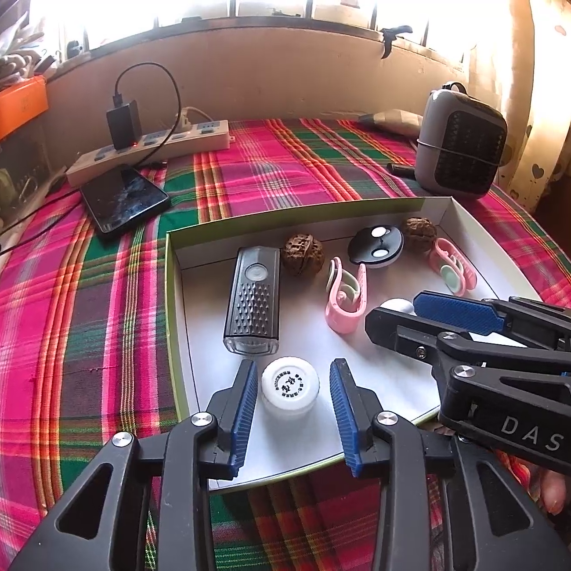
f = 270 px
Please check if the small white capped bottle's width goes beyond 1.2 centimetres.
Yes
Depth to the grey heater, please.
22.1 centimetres
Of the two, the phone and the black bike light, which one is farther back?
The phone
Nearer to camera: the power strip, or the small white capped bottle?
The small white capped bottle
